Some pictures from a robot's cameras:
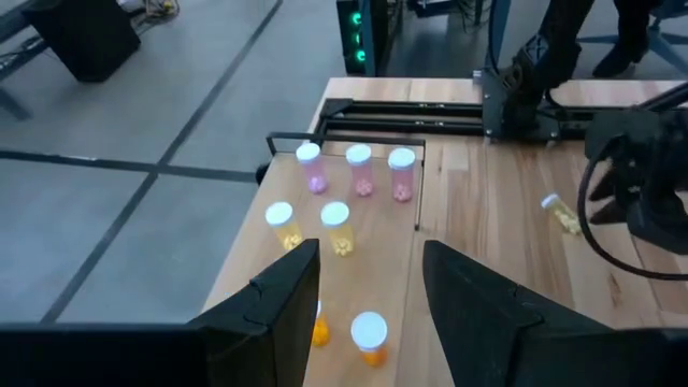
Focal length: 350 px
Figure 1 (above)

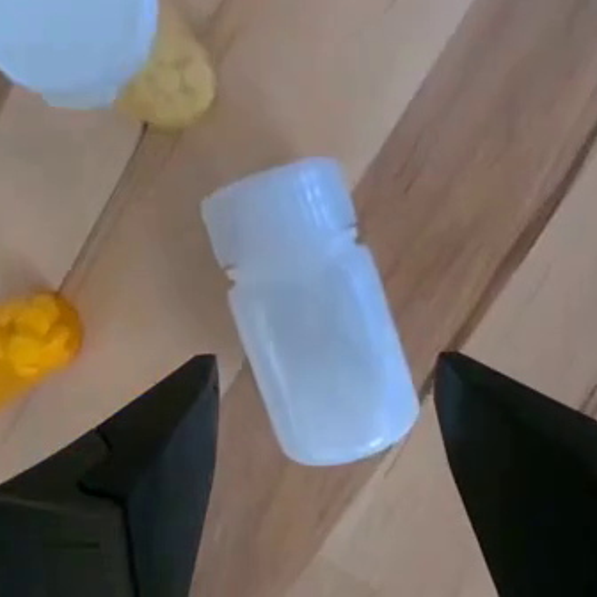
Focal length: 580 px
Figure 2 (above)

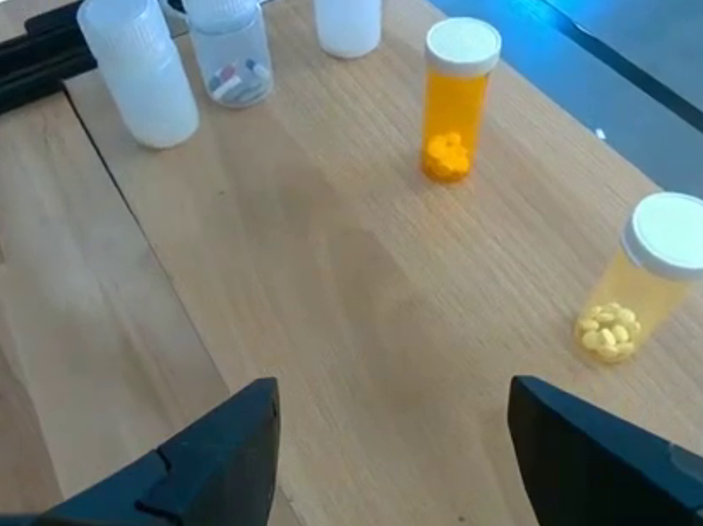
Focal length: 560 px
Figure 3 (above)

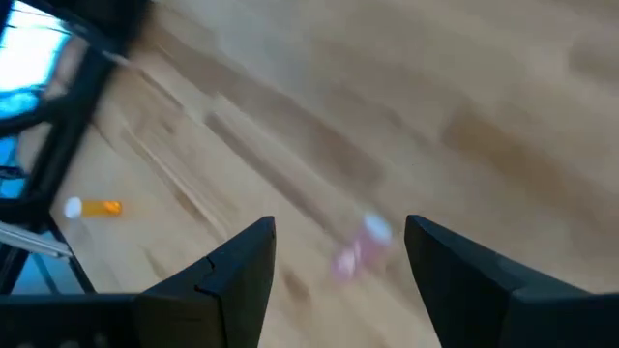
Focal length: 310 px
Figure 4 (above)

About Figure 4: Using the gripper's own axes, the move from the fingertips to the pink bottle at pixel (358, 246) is 3 cm to the right, 11 cm down and 15 cm forward.
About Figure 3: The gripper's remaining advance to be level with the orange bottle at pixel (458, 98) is 12 cm.
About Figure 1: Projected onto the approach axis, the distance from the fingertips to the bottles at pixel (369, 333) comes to 10 cm.
